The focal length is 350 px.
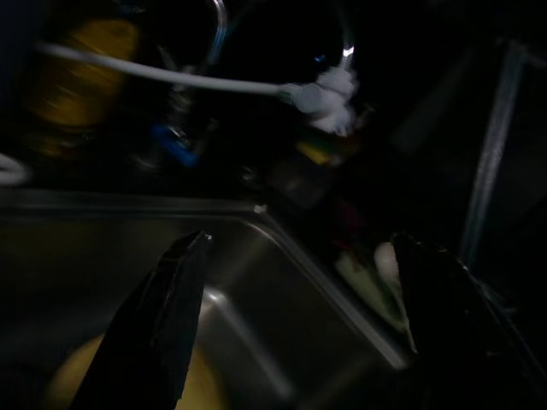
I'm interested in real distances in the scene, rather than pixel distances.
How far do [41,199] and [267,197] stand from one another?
423mm

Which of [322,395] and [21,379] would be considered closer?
[21,379]

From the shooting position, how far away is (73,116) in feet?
1.233

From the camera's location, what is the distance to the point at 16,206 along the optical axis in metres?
0.307

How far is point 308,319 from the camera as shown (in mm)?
593

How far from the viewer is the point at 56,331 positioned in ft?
1.396

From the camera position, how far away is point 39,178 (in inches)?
13.52

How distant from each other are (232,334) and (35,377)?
30.8 cm

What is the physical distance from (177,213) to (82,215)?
129mm

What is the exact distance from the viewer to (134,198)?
16.06 inches

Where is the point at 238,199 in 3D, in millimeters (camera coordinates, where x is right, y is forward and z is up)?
(-67, 605, 6)

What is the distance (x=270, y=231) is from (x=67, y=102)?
372 millimetres

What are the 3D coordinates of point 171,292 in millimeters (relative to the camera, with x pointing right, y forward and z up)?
(-23, 76, -20)

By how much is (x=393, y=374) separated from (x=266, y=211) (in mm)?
339

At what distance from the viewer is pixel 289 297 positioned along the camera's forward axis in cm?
61.2

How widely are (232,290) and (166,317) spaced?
600 mm

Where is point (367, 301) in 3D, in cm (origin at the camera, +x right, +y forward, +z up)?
(15.9, 60.8, -17.2)

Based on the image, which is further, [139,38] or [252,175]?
[252,175]

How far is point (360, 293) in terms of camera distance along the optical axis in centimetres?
61.9

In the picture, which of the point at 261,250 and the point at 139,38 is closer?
the point at 139,38

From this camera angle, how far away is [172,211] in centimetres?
45.7
